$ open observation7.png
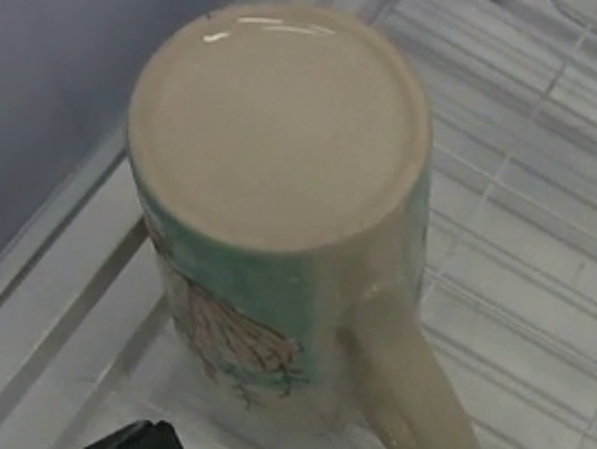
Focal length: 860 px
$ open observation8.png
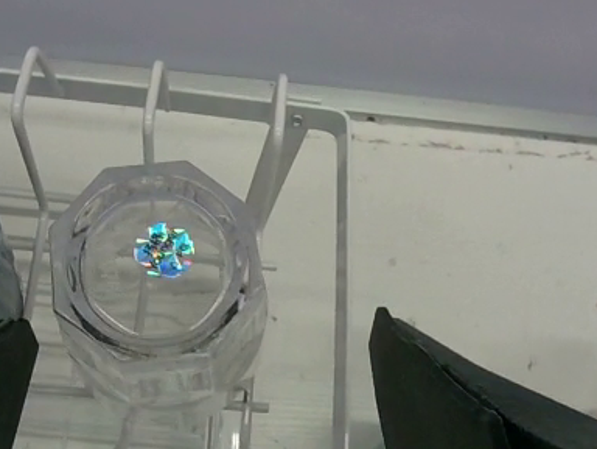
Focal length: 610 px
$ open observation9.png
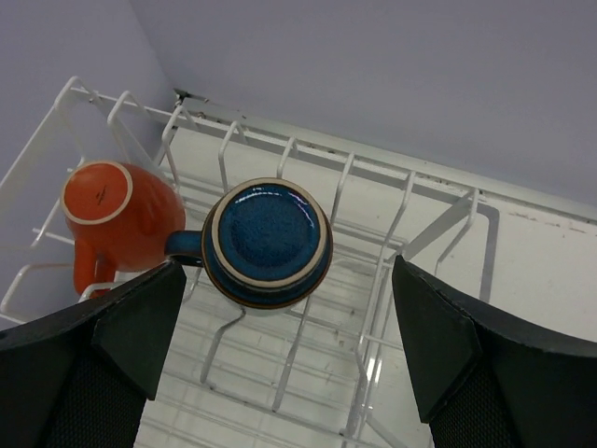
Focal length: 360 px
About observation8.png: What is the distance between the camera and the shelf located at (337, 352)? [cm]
Depth: 38.9 cm.
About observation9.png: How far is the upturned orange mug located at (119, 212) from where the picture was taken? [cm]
That's 18.6 cm.
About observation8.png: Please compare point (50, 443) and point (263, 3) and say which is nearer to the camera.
Pretty sure it's point (50, 443).
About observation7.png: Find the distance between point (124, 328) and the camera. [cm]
39.5 cm, roughly.
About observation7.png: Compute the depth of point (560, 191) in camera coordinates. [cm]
It's about 41.8 cm away.
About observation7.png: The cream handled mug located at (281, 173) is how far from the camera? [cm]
Maybe 21.5 cm.
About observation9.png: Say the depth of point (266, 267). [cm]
The camera is 15.4 cm from point (266, 267).
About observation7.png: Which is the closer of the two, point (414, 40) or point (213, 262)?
Going with point (213, 262).
